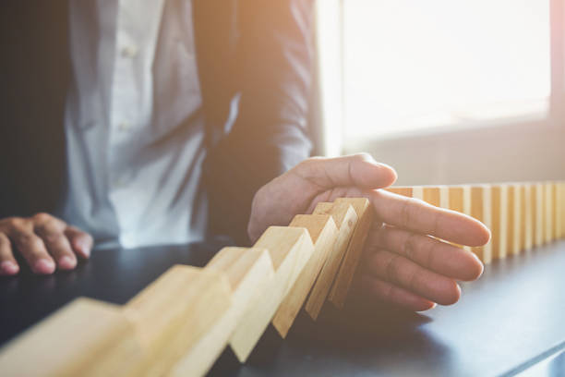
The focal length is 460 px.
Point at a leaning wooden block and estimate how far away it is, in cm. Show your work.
Pixel: (283, 279)
Edge pixels: (239, 359), (297, 228)
Apparent span = sqrt((297 - 239)^2 + (359 - 228)^2) = 143 px
Actual span: about 7.0 cm
Depth = focal length * actual span / apparent span = 460 * 7.0 / 143 = 22.5 cm
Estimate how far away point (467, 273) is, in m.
0.267
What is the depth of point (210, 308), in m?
0.183
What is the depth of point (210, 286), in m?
0.182
